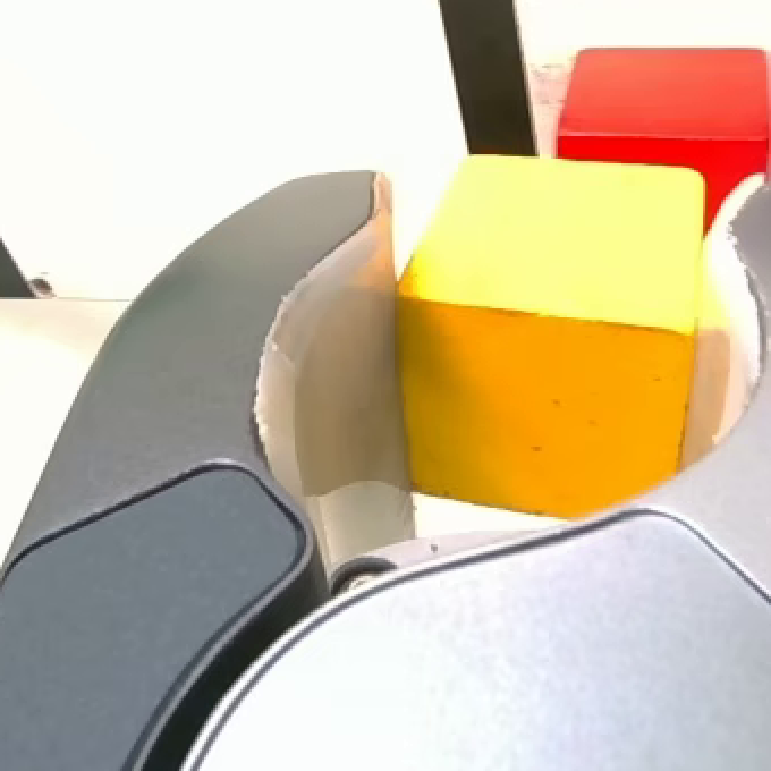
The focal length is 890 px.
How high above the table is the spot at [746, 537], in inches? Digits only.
6.0
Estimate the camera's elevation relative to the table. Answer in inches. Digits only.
7.6
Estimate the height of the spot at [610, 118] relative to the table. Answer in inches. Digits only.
1.4
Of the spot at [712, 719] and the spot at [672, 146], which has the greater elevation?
spot at [712, 719]
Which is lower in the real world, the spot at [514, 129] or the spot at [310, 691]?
spot at [514, 129]
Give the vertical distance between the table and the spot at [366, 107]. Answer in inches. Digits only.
0.0
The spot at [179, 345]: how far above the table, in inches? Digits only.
5.5
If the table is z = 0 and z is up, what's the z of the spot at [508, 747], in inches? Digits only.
6.7
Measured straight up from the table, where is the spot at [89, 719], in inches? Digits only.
6.9
